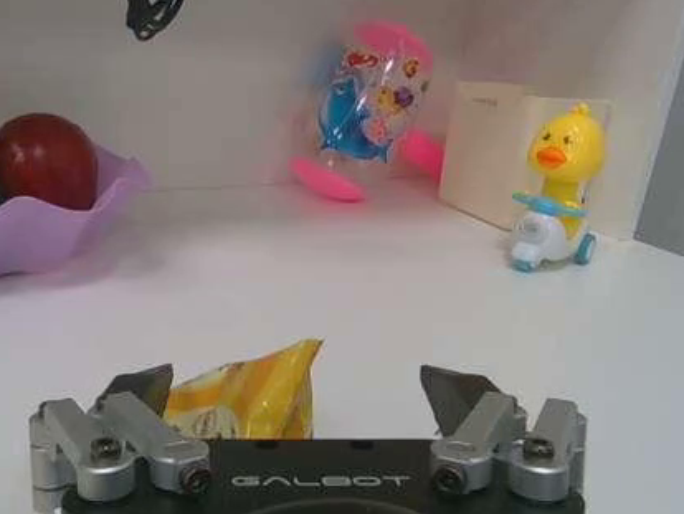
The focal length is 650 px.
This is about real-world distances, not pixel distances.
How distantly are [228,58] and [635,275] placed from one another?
39.4 cm

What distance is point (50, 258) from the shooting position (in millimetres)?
383

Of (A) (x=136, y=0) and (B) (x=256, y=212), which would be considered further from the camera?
(B) (x=256, y=212)

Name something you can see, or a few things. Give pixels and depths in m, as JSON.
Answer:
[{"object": "crumpled yellow snack packet", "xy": [247, 392], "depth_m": 0.206}]

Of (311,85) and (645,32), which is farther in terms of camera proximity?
(311,85)

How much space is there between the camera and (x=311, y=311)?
0.397 m

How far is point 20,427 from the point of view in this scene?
256 millimetres

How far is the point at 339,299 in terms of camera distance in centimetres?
41.8

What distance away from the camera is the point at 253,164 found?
650mm

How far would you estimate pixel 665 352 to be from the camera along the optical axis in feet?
1.318

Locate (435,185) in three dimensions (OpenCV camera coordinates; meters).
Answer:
(0.103, -0.080, 0.741)

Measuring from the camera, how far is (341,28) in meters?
0.651

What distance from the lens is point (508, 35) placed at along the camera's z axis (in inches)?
27.72

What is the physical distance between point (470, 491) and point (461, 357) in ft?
0.769

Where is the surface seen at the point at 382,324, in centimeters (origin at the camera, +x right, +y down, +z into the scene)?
(2.3, 4.0, 39.0)

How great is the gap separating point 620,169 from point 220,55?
384 millimetres

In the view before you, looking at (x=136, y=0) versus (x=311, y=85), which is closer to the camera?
(x=136, y=0)

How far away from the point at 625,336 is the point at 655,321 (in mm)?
43
